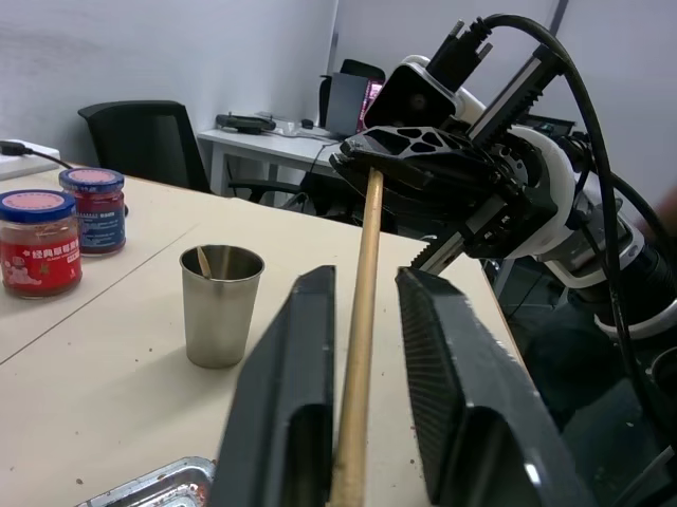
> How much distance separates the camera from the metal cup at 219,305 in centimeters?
31.2
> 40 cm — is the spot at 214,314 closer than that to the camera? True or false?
True
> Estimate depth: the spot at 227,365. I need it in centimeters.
34.2
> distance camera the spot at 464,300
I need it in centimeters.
7.6
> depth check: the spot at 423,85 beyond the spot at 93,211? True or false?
False
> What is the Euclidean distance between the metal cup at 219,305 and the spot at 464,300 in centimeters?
26.2
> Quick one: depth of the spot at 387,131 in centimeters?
15.1
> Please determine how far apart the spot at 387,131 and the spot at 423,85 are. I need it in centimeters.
8.6
